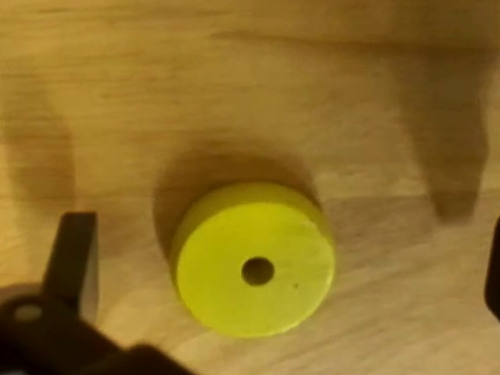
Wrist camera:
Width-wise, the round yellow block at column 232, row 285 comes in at 1.4 inches.
